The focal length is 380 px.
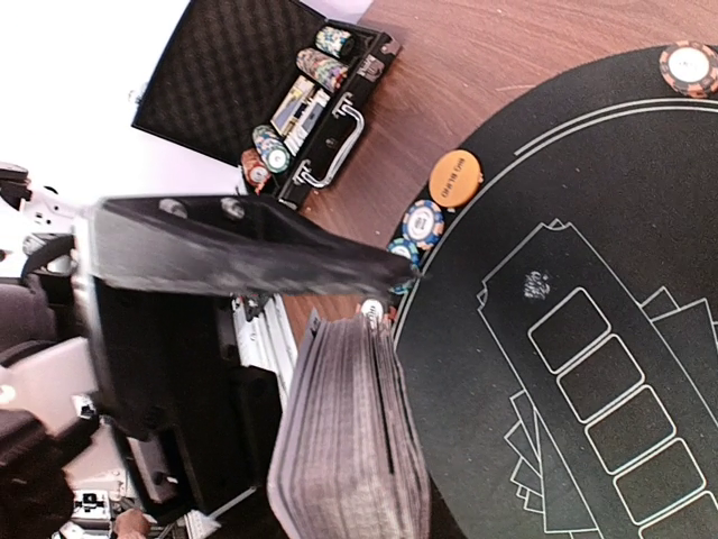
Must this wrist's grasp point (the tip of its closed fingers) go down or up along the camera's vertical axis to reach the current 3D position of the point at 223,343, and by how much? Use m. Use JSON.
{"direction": "up", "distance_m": 0.026}

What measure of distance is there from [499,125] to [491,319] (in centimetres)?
14.9

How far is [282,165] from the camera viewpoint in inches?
20.24

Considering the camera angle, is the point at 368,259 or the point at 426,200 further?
the point at 426,200

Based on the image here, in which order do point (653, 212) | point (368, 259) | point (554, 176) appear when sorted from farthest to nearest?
point (554, 176)
point (653, 212)
point (368, 259)

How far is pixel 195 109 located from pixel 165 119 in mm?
53

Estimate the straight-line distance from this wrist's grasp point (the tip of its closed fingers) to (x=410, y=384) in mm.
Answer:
200

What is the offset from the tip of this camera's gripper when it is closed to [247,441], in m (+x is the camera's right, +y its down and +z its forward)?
(-0.048, 0.015, 0.043)

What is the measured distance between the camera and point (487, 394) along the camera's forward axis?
0.233m

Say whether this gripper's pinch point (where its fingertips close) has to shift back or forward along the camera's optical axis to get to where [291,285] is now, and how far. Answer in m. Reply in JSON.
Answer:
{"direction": "back", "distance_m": 0.020}

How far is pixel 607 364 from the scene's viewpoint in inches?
7.02

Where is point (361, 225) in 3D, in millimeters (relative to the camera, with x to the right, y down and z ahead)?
(-2, -41, 380)

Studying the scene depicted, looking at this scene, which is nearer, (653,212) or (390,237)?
(653,212)

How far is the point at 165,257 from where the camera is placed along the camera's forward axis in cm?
7.8

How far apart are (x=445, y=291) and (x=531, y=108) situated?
154 millimetres

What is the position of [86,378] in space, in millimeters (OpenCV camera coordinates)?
(-90, 37, 98)

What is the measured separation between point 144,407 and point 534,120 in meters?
0.286

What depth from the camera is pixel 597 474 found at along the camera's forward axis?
16.4 cm

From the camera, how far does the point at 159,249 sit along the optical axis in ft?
0.255

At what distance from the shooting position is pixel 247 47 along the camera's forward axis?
0.515m

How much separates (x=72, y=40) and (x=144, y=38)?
0.407 ft

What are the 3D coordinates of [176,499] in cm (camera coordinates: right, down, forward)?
(-7.2, 9.0, 11.6)

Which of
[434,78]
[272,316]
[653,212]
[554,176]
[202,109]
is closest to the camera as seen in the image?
[653,212]

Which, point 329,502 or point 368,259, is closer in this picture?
point 329,502

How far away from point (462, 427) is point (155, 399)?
0.204 m

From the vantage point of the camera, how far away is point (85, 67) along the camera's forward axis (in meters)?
0.440

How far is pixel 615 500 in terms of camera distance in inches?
5.92
